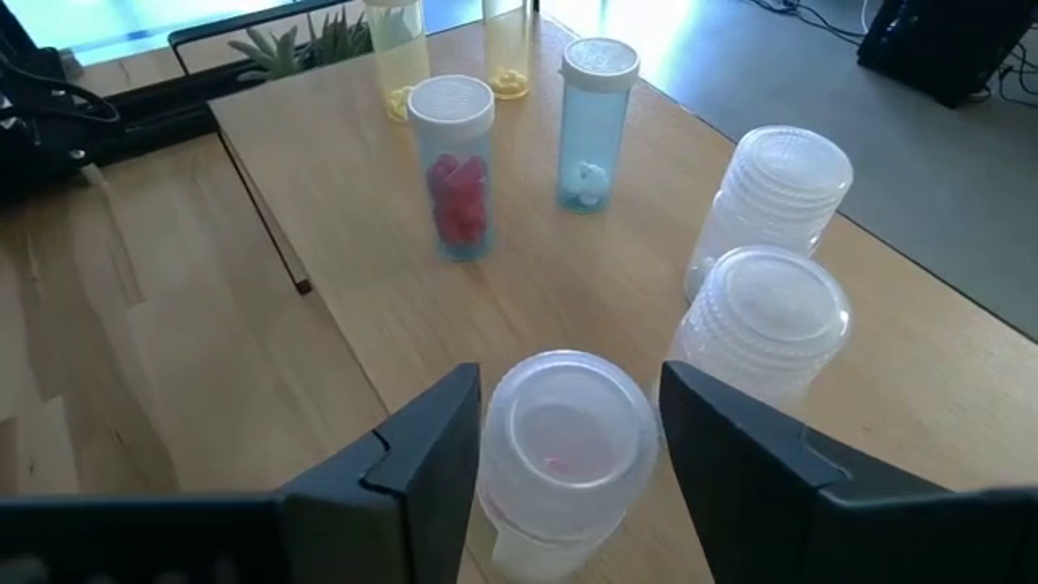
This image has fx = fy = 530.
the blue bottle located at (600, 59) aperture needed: 2.2 cm
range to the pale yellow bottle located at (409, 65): 23.2 cm
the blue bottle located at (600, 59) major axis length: 6.4 cm
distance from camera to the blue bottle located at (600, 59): 17.2 cm
